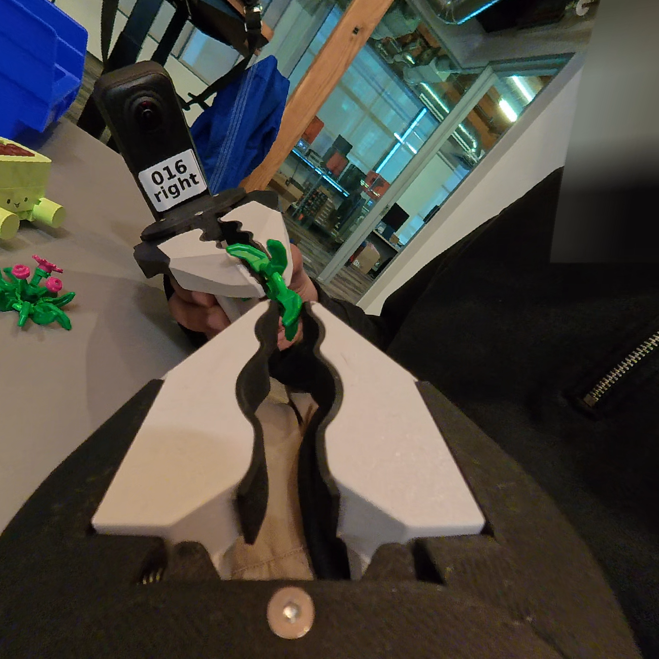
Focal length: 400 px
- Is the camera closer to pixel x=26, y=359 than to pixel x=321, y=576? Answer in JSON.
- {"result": true}
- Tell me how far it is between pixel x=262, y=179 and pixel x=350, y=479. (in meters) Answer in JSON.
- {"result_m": 2.883}
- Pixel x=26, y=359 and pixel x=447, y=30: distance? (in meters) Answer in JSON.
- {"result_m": 4.744}
